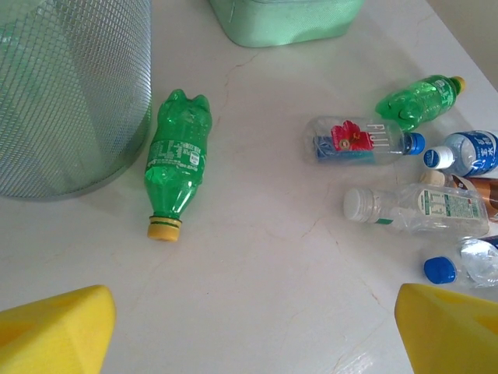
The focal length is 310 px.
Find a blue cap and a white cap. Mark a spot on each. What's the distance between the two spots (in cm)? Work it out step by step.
Blue cap: at (440, 270), depth ~ 35.3 cm
White cap: at (359, 199), depth ~ 35.1 cm
Offset across the image ~ 12.8 cm
Depth offset = 35.3 - 35.1 = 0.2 cm
Distance = sqrt(offset across the image**2 + depth offset**2) = sqrt(12.8**2 + 0.2**2) = 12.8 cm
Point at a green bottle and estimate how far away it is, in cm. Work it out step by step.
Position in the image: (179, 147)
Opposite edges: (161, 239), (188, 99)
Apparent size = sqrt((188 - 161)**2 + (239 - 99)**2) = 143 px
True size ~ 15.3 cm
Distance from the camera = focal length * true size / apparent size = 310 * 15.3 / 143 = 33.2 cm
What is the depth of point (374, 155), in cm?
38.4
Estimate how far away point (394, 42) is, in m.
0.534
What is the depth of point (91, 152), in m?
0.263
